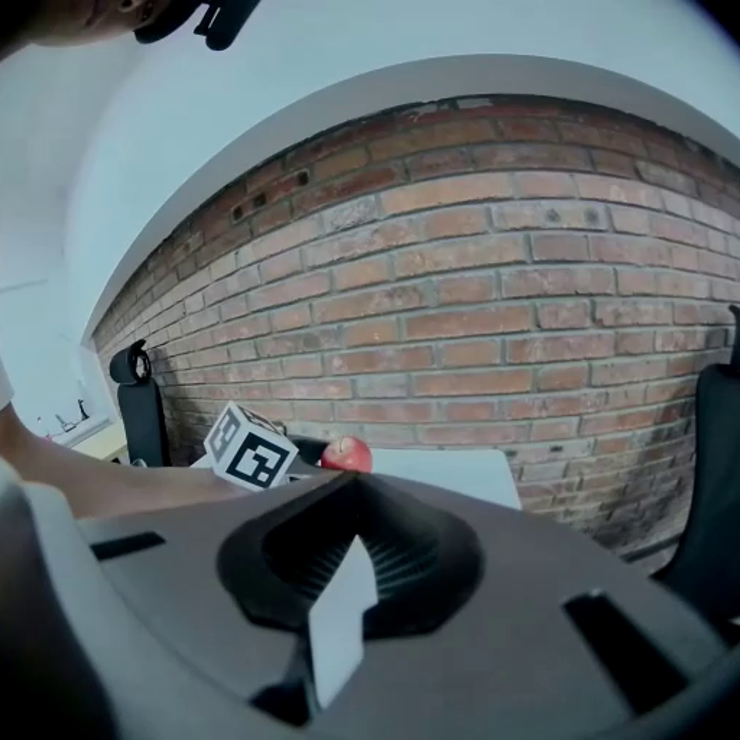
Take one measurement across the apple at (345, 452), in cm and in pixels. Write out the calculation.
True span: about 7.5 cm
Edge pixels: (322, 451), (372, 455)
Span in pixels = sqrt((372 - 322)^2 + (455 - 451)^2) = 50 px
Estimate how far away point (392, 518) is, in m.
0.079
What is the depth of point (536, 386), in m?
0.354
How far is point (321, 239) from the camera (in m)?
0.380
